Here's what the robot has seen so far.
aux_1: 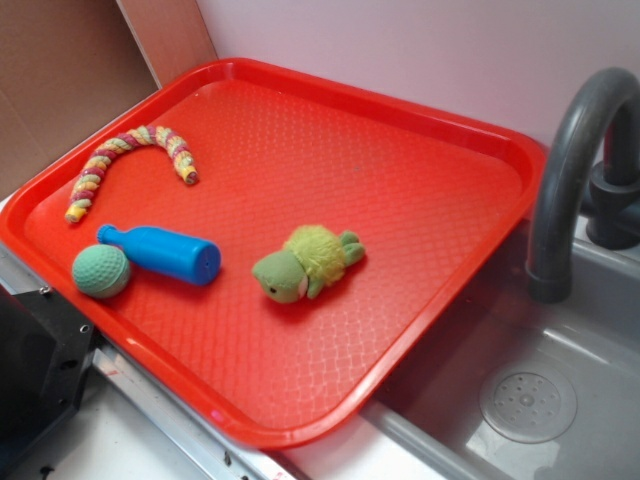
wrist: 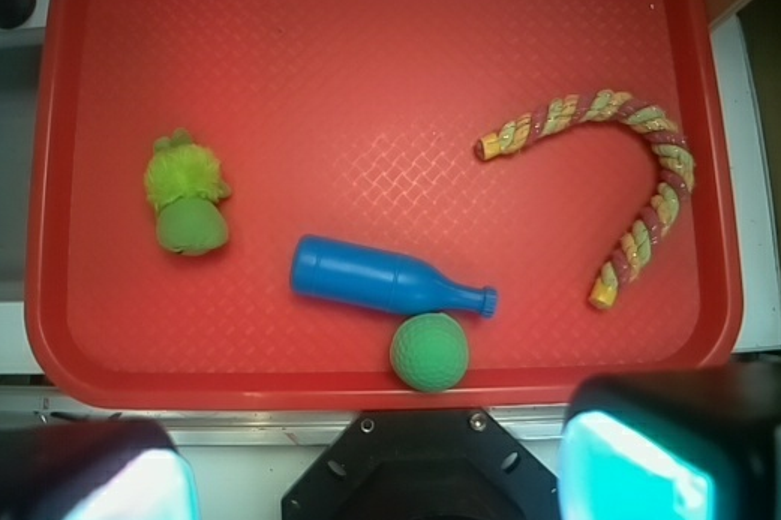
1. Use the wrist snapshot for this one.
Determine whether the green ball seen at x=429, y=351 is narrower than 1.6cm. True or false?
false
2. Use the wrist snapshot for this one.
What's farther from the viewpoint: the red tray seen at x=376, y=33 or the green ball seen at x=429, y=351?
The red tray is more distant.
